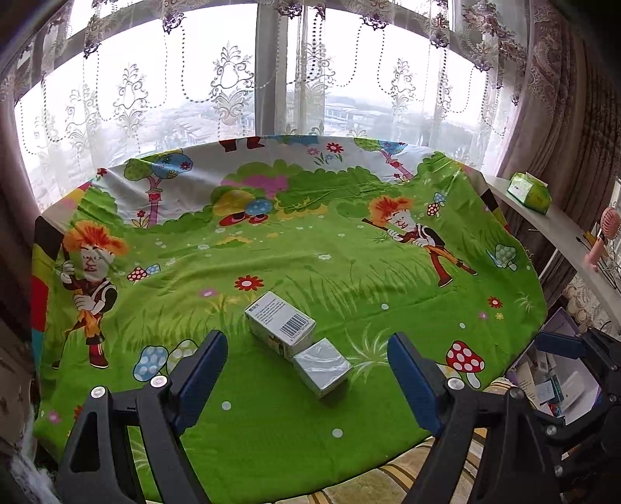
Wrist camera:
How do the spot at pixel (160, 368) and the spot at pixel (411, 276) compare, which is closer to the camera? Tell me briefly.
The spot at pixel (160, 368), I think.

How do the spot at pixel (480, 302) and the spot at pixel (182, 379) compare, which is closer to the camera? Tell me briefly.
The spot at pixel (182, 379), I think.

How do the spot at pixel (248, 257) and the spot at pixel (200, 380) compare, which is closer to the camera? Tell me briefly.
The spot at pixel (200, 380), I think.

